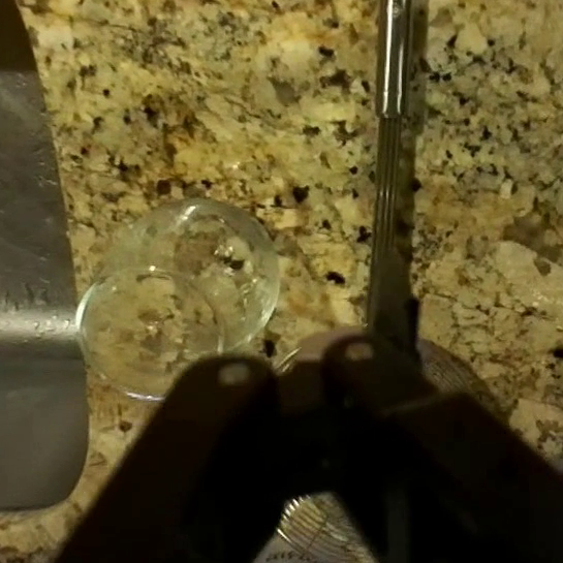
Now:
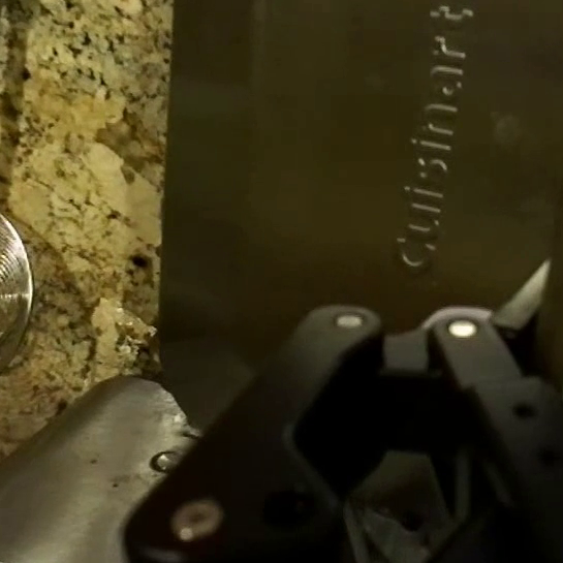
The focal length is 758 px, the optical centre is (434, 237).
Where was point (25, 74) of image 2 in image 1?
[415, 185]
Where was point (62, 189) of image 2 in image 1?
[466, 297]
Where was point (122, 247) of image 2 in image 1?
[540, 342]
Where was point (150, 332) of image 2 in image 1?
out of view
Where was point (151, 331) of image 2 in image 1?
out of view
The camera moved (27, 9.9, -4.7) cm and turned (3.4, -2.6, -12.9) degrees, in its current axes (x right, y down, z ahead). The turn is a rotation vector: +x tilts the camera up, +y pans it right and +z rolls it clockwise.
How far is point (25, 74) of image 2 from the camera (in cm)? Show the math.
Same point in image 1: (415, 185)
Lens distortion: small
Corrected for the turn = (415, 185) rotated by (-3.4, 2.6, 12.9) degrees = (456, 231)
Shift in x = 456 - 25 = 431 px
Pixels from centre = 456 - 434 = 22 px
Depth = (focal length · move right - pixels from centre · move ahead) / shift = (758 · 27 - 22 · (-4.7)) / 431 = (20466 - (-103.4)) / 431 = 20569.4 / 431 = 47.7 cm
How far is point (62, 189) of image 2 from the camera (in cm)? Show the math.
Same point in image 1: (466, 297)
Lens distortion: small
Corrected for the turn = (466, 297) rotated by (-3.4, 2.6, 12.9) degrees = (481, 352)
Shift in x = 481 - 62 = 419 px
Pixels from centre = 481 - 434 = 47 px
Depth = (focal length · move right - pixels from centre · move ahead) / shift = (758 · 27 - 47 · (-4.7)) / 419 = (20466 - (-220.9)) / 419 = 20686.9 / 419 = 49.4 cm
